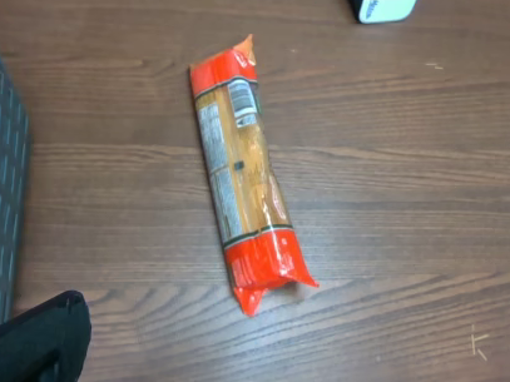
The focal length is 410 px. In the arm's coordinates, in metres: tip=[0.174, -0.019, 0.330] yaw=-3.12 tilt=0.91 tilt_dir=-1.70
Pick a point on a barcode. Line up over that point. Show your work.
Barcode: pixel (239, 89)
Where the gripper would land: (225, 347)
Error right in the image ≈ -0.008 m (as if seen from straight overhead; perspective puts the point's pixel right of the landing spot)
Error up in the image ≈ 0.264 m
Image right, in the arm's axes = (cos(yaw), sin(yaw)) = (cos(-3.12), sin(-3.12)) = (-1.000, -0.022)
Image up, in the arm's axes = (-sin(yaw), cos(yaw)) = (0.022, -1.000)
Move = error right * image right + error up * image up = -0.008 * (-1.000, -0.022) + 0.264 * (0.022, -1.000) = (0.014, -0.264) m
Goal = tip + move = (0.174, -0.019) + (0.014, -0.264) = (0.188, -0.283) m
Distance to move = sqrt(0.014^2 + (-0.264)^2) = 0.264 m
Lined up already (within 0.02 m)? 0.264 >= 0.02, so no
